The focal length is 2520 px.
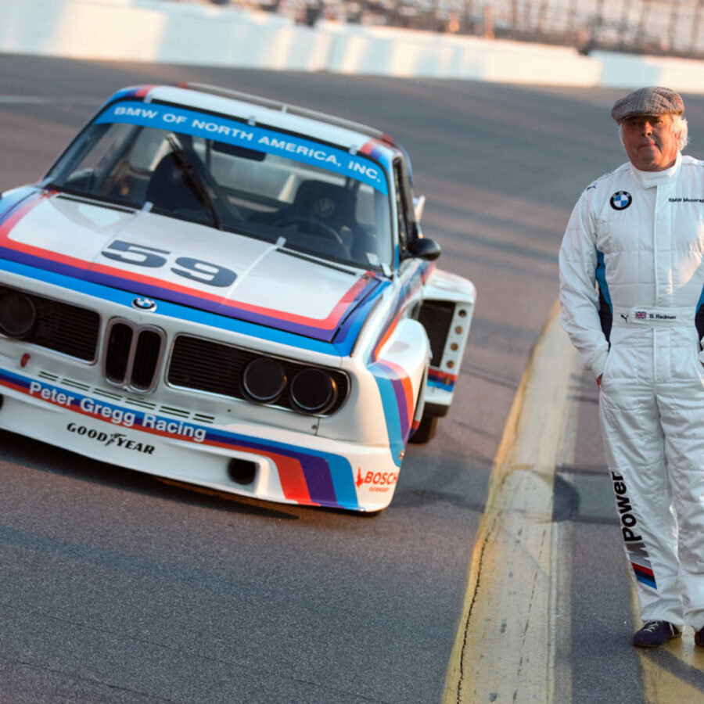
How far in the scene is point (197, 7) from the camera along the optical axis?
2287 inches

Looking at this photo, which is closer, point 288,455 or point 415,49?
point 288,455

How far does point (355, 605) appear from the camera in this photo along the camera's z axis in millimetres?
8898

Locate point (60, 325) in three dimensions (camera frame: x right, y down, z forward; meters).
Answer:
(-1.18, -0.11, 10.20)

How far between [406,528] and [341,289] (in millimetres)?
1114

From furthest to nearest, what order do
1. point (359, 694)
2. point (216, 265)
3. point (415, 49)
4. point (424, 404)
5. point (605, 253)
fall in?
point (415, 49), point (424, 404), point (216, 265), point (605, 253), point (359, 694)

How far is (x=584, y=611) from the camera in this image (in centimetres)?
953

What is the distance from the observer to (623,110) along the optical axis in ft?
28.4

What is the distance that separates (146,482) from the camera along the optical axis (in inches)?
416

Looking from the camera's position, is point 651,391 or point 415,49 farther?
point 415,49

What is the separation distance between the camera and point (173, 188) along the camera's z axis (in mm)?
12406

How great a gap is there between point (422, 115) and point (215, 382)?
4084cm

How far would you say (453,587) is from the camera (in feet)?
31.8

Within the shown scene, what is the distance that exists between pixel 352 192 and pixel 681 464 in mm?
4460

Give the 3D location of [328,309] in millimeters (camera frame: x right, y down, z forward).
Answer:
(-96, -178, 10500)

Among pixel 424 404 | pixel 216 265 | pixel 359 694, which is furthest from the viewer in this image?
pixel 424 404

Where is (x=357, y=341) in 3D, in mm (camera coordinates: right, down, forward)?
(24, -43, 10195)

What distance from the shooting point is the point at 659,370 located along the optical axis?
860cm

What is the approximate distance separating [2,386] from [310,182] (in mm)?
3119

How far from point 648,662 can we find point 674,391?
0.94 m

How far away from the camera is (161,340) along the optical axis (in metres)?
9.95

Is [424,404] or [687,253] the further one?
[424,404]

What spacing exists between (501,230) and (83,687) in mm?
22972
